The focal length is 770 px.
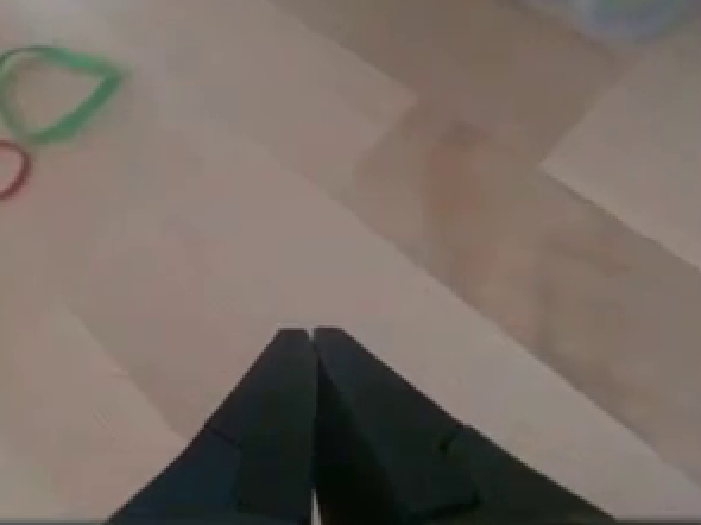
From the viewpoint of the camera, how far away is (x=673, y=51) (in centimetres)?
25.7

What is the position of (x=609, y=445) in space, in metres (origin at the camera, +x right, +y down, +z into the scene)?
(0.068, 0.049, 0.220)

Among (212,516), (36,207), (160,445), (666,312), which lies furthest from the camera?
(36,207)

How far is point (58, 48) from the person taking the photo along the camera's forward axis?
0.328 m

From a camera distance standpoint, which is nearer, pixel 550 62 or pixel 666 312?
pixel 666 312

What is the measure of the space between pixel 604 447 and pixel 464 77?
0.128 metres

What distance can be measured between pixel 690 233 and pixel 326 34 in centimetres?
14.4

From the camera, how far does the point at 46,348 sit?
0.898 feet

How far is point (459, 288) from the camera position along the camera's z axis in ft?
0.805

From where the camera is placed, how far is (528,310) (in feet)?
0.782

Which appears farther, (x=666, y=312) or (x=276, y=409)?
(x=666, y=312)

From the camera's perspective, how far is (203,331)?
26.1 centimetres

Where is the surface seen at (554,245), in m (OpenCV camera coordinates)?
(0.060, -0.005, 0.243)

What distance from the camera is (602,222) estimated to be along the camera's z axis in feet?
0.797

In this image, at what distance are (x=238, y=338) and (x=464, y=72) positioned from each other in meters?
0.120

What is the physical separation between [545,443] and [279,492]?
6.90 inches

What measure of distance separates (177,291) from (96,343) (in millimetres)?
36

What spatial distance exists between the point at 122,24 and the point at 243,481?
30.2 cm

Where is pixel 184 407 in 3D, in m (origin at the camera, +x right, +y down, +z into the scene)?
(-0.056, 0.048, 0.253)

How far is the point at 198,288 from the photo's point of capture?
0.877 feet

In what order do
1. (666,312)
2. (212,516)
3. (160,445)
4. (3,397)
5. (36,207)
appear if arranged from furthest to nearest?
(36,207) > (3,397) > (160,445) > (666,312) > (212,516)

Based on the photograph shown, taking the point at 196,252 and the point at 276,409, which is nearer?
the point at 276,409

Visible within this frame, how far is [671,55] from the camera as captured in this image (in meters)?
0.257
